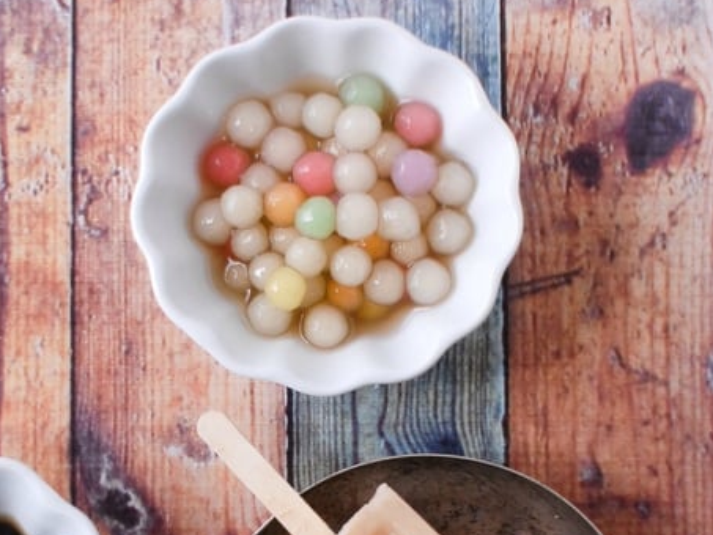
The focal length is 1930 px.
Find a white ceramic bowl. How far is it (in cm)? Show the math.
Pixel: (279, 73)
Opposite edges: (140, 243), (518, 154)
Span in pixels = √((518 - 140)² + (243 - 154)²) = 388 px
True span ≈ 12.2 cm
Depth = focal length × true span / span in pixels = 1930 × 12.2 / 388 = 60.7 cm
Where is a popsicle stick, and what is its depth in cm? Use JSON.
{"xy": [265, 483], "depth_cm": 58.4}
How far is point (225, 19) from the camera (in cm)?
65.3
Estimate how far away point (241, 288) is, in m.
0.62
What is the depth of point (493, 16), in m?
0.65
